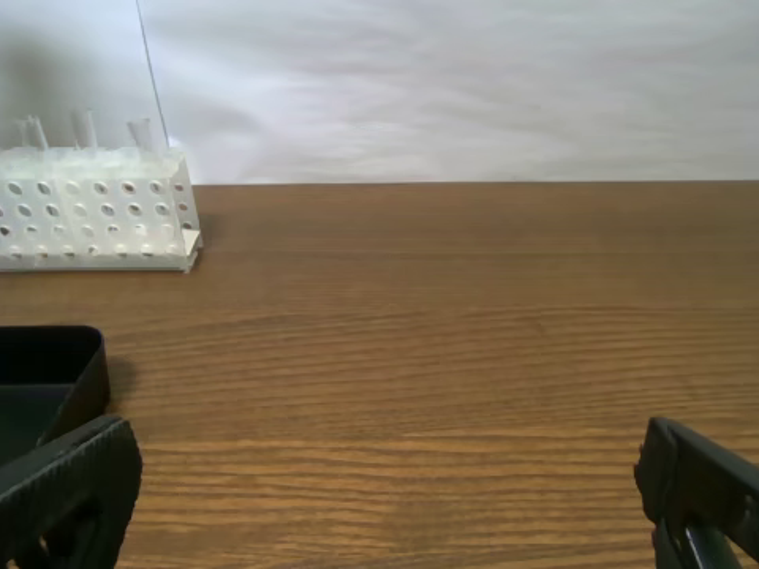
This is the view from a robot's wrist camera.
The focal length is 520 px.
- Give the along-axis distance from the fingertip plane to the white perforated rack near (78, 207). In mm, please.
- 302 mm.
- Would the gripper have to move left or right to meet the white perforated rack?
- Left.
